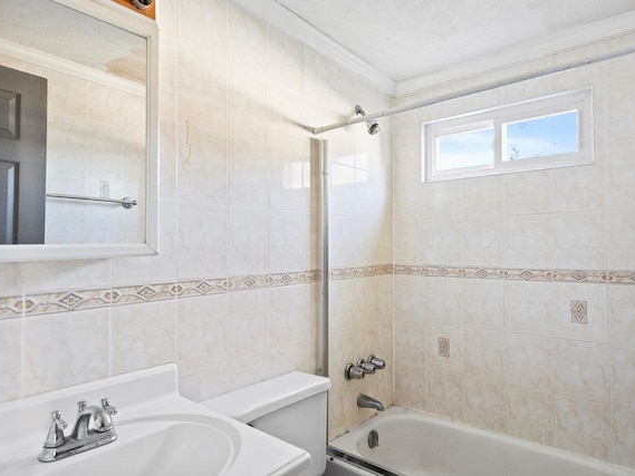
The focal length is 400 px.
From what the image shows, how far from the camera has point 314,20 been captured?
5.99 ft

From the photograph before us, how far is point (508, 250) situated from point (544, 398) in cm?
75

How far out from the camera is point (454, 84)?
2366mm

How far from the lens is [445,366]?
7.63 ft

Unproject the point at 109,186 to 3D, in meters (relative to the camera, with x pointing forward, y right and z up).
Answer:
(1.12, -0.58, 0.14)

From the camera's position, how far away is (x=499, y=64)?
86.1 inches

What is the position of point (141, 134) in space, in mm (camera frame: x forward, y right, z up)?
(1166, -517, 304)

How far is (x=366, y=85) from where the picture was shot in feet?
7.67

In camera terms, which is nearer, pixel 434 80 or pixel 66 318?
pixel 66 318

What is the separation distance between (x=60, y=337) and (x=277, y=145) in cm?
107

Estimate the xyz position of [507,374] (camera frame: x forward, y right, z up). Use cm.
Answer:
(212, 99, -71)

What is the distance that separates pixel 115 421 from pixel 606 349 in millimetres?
2024

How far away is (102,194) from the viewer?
110 centimetres

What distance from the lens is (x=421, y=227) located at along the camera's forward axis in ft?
7.97

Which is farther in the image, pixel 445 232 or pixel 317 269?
pixel 445 232

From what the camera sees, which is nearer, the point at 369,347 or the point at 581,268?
the point at 581,268

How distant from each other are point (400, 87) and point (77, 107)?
197 cm

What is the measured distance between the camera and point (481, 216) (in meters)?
2.22

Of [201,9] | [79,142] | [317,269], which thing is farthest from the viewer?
[317,269]

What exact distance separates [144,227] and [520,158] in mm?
1913

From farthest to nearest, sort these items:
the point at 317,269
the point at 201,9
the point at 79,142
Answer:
the point at 317,269 > the point at 201,9 > the point at 79,142

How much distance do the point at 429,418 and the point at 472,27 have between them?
81.0 inches

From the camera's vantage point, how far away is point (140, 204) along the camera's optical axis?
3.82 ft
